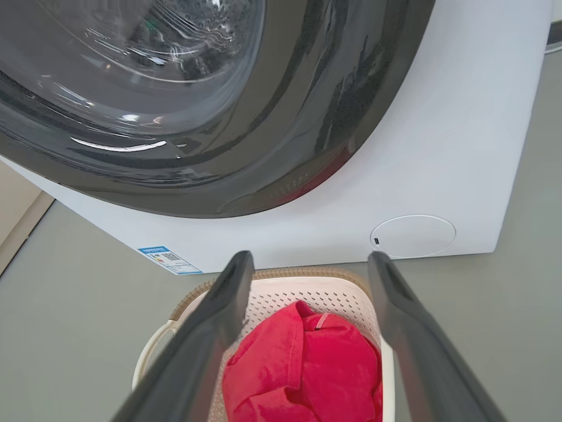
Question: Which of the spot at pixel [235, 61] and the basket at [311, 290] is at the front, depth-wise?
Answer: Closer: the spot at pixel [235, 61]

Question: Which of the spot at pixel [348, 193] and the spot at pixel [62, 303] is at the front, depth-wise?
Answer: Closer: the spot at pixel [348, 193]

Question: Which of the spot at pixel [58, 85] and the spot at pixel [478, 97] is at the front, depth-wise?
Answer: Closer: the spot at pixel [478, 97]

